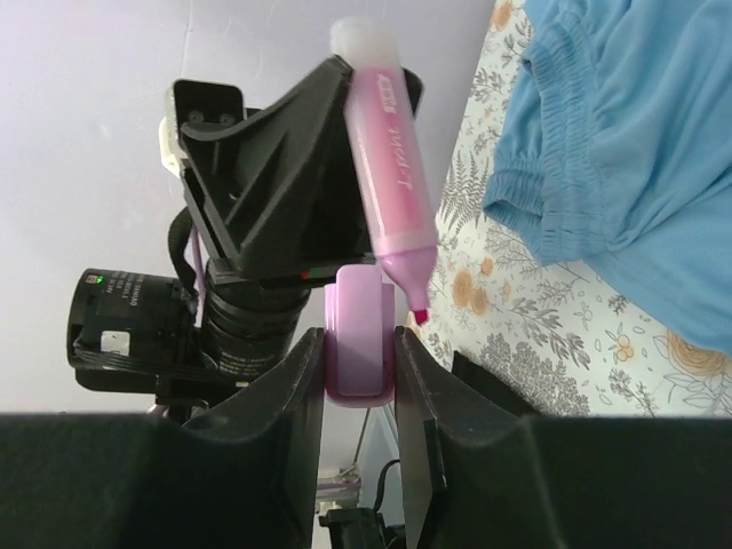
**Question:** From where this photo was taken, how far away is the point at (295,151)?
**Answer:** 16.2 centimeters

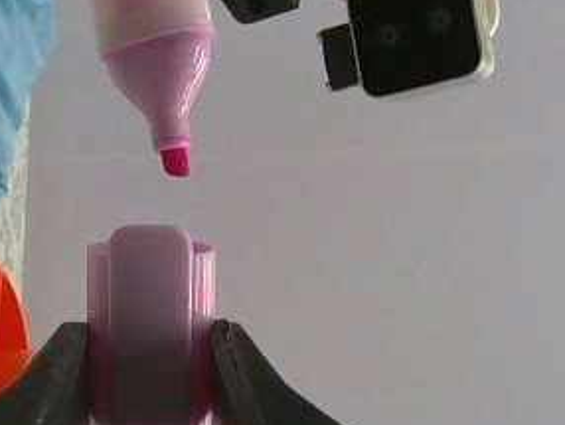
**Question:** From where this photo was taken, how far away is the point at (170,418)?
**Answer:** 13.1 centimeters

